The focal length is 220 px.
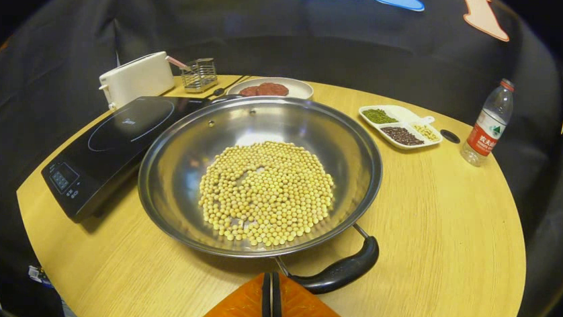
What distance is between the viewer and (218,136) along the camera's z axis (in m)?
0.316

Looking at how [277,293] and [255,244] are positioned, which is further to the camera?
[255,244]

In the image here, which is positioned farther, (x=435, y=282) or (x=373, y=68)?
(x=373, y=68)

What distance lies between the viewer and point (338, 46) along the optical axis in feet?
1.846

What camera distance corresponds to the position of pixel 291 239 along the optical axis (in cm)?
20.8

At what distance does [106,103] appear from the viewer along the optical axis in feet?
2.721

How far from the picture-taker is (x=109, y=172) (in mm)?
234

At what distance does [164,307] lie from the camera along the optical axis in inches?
5.61

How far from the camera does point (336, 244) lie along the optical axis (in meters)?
0.213

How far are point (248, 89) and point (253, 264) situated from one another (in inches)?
18.70

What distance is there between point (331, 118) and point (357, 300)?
0.837 ft

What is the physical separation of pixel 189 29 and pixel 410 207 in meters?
0.922

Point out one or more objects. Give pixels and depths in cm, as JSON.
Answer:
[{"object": "pot", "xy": [260, 174], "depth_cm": 28.0}, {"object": "induction cooktop", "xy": [112, 141], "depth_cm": 29.7}]

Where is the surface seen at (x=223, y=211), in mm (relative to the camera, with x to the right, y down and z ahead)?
(-67, 68, 236)

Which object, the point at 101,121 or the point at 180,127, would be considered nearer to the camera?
the point at 180,127

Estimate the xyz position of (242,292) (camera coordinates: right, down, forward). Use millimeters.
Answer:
(-23, 90, 104)

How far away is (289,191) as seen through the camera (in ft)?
0.849

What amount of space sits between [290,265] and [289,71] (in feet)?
2.192
